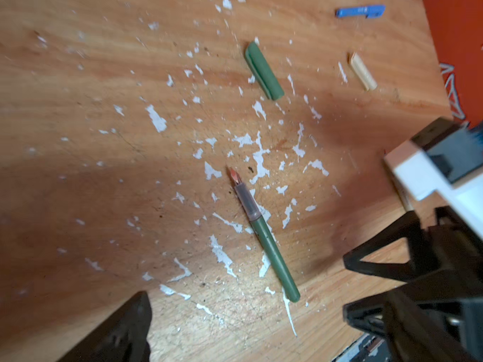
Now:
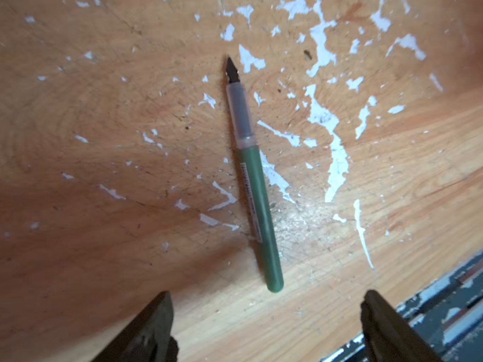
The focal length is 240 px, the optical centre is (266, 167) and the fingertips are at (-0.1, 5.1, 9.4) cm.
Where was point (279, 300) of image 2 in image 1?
out of view
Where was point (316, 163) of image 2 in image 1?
[253, 245]
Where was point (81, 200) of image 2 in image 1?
[67, 270]
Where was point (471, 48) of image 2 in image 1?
[358, 170]
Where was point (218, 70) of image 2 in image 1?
[188, 177]
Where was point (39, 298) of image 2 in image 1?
[7, 361]
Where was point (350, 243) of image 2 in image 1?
[278, 312]
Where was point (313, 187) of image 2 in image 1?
[250, 264]
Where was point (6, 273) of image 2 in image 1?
out of view
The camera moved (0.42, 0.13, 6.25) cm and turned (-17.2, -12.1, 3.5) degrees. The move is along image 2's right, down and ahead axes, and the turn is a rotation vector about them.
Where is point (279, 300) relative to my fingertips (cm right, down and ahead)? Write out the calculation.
In image 1: out of view, so can't triangulate
Depth ≈ 14.9 cm
Right of the camera ≈ 0.8 cm
Down from the camera ≈ 7.7 cm
Offset = (right, down, depth) - fingertips = (0.8, 7.7, 14.9) - (-0.1, 5.1, 9.4) = (0.9, 2.6, 5.5) cm
Is that point where the fingertips would close? no
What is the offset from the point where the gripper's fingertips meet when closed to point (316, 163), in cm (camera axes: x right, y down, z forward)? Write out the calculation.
In image 1: (253, 245)
Lens distortion: small
Without the rotation = (253, 245) rotated by (17.2, 12.1, -3.5) degrees = (306, 170)
Shift in x = 306 - 316 = -10 px
Pixels from centre = 306 - 266 = 40 px
Depth = (focal length · move right - pixels from centre · move ahead) / shift = (240 · 0.42 - 40 · 6.25) / (-10) = (100.8 - 250) / (-10) = -149.2 / (-10) = 14.9 cm
Right of the camera = (x - centre x) · depth / focal length = (316 - 266) · 14.9 / 240 = 3.1 cm
Down from the camera = (y - centre y) · depth / focal length = (163 - 167) · 14.9 / 240 = -0.2 cm
Offset = (right, down, depth) - fingertips = (3.1, -0.2, 14.9) - (-0.1, 5.1, 9.4) = (3.2, -5.3, 5.5) cm
Is that point where the fingertips would close? no
